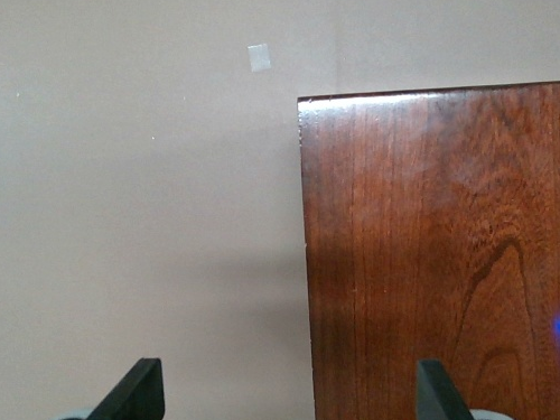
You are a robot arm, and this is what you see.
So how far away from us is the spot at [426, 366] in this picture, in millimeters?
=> 139 mm.
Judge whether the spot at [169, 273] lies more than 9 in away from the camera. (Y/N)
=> Y.
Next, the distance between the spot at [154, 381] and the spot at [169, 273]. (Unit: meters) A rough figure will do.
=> 0.44 m.
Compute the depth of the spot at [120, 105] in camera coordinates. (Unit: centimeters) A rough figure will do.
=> 55 cm.
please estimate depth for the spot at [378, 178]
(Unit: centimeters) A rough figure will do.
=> 32 cm.
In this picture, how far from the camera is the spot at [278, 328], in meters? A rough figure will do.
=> 0.57 m.
